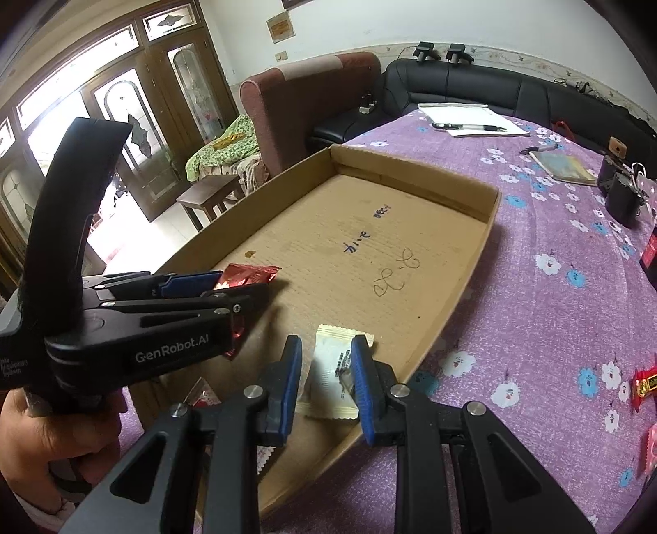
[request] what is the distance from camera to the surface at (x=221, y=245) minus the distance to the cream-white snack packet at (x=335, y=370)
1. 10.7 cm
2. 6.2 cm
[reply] 1
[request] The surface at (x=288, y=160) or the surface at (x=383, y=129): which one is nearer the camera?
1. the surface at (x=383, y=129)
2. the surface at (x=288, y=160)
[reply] 1
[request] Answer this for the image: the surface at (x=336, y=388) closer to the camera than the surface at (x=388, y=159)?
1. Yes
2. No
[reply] 1
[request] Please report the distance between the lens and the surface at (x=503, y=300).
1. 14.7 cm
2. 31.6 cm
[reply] 1
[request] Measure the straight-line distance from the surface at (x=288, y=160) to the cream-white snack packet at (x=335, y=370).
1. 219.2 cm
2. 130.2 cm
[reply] 2
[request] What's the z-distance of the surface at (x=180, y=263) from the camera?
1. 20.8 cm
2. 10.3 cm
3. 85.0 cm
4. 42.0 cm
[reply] 1
